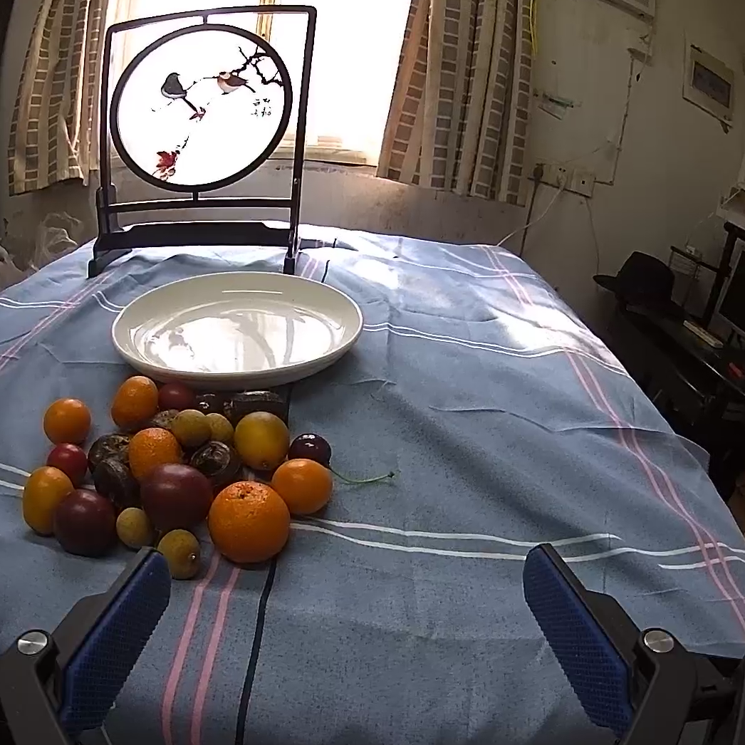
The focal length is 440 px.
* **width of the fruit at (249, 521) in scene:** 1.7 inches
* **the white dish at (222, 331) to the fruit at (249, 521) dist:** 11.1 inches
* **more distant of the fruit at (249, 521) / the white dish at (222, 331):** the white dish
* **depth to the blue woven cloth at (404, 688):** 6.7 inches
